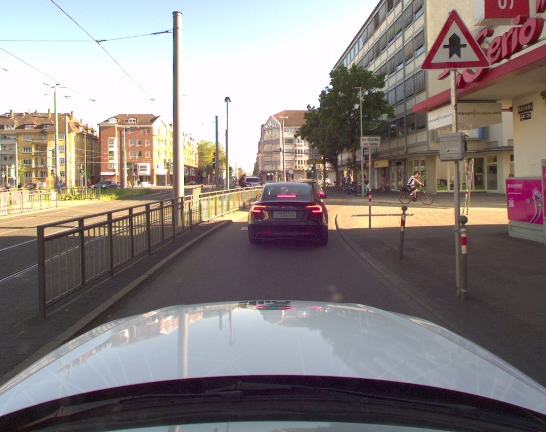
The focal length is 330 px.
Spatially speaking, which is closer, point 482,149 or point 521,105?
point 521,105

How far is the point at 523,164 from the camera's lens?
7.82 m

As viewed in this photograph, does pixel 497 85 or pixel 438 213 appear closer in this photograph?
pixel 497 85

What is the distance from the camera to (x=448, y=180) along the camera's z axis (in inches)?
1011

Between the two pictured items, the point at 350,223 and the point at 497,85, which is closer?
the point at 497,85

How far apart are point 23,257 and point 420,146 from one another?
90.5 ft

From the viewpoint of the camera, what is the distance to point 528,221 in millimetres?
7485

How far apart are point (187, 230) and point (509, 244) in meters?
7.47

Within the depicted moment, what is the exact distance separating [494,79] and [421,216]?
6801 mm

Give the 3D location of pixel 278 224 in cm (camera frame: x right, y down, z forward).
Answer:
(10, 15, 700)

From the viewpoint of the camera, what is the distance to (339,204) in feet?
58.5

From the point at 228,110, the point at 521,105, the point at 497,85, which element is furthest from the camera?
the point at 228,110

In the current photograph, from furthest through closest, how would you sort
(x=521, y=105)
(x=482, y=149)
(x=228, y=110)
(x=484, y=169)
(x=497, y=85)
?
1. (x=484, y=169)
2. (x=482, y=149)
3. (x=228, y=110)
4. (x=521, y=105)
5. (x=497, y=85)

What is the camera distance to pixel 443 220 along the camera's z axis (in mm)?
10949

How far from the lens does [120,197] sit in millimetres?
25164

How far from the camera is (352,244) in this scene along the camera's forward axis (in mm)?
7499

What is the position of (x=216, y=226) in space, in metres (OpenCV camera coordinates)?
(-1.67, 0.27, 9.61)

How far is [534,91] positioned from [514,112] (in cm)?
66

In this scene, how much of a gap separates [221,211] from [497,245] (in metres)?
7.98

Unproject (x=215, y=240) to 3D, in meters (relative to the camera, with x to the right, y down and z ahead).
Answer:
(-1.43, 0.57, 8.15)

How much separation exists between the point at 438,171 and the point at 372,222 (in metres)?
22.0

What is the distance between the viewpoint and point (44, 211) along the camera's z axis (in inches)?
583

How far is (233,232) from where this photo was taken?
30.8ft
